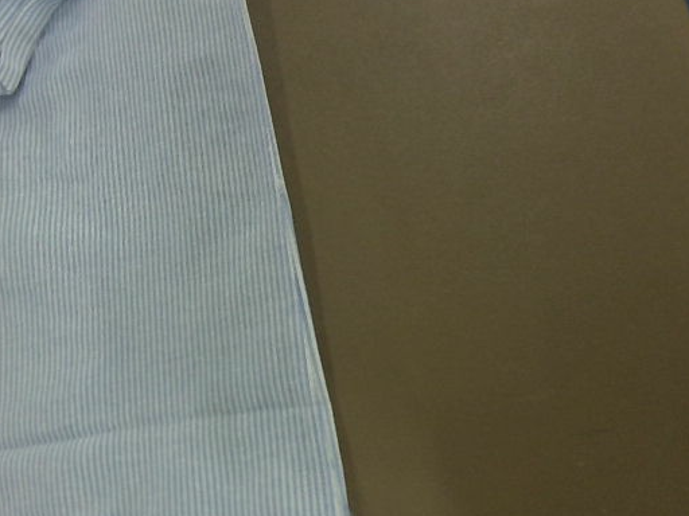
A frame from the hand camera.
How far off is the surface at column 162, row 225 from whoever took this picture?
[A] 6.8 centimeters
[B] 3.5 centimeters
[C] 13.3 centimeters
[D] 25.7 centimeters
D
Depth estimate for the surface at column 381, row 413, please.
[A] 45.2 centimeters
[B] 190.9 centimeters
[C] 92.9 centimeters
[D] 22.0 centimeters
D
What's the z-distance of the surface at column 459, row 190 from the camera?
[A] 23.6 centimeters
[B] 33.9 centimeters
A
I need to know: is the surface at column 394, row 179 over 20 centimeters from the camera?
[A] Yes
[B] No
A
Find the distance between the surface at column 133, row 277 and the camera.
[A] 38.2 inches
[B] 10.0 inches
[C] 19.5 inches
B
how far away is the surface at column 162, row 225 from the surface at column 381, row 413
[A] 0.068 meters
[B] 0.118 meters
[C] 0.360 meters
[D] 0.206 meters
B
